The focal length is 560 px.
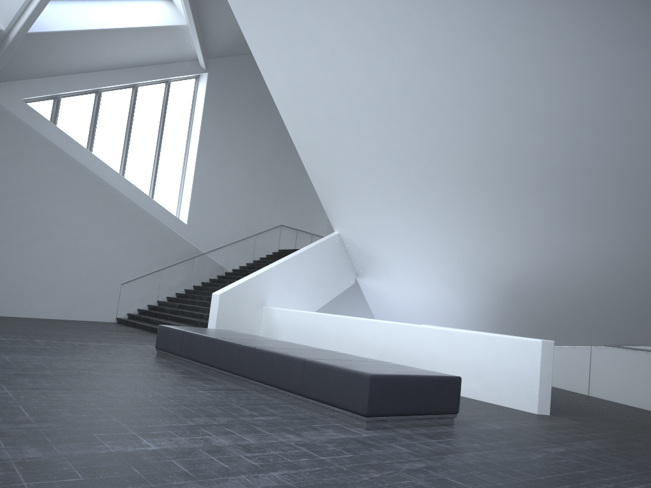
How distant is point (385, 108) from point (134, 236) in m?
10.9

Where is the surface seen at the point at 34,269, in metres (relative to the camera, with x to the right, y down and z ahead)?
(-8.42, 0.74, 16.29)

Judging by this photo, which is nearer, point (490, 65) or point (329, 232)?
point (490, 65)

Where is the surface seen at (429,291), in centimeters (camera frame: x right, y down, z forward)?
(302, 139, 1635)

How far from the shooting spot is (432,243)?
558 inches

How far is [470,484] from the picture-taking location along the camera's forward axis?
13.9 ft

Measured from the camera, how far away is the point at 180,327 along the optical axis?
10124 millimetres

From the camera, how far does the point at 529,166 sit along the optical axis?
381 inches

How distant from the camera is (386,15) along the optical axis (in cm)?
970

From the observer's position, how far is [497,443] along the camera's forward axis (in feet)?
19.3

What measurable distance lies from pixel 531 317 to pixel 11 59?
14711 mm

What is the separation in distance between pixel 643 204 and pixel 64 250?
50.1 feet

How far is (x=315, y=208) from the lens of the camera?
26.9 m

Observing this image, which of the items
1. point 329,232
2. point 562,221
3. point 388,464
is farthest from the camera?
point 329,232

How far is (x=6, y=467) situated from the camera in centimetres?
347

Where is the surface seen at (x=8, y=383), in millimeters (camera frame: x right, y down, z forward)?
(-3446, 1517, 6131)

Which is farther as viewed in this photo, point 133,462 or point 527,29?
point 527,29

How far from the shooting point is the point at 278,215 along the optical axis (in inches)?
976

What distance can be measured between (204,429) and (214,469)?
1.19m

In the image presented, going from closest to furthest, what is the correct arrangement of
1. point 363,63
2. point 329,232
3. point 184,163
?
point 363,63, point 184,163, point 329,232

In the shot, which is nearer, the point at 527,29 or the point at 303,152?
the point at 527,29

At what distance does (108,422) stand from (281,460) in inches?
65.4

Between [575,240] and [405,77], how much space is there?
4266 mm
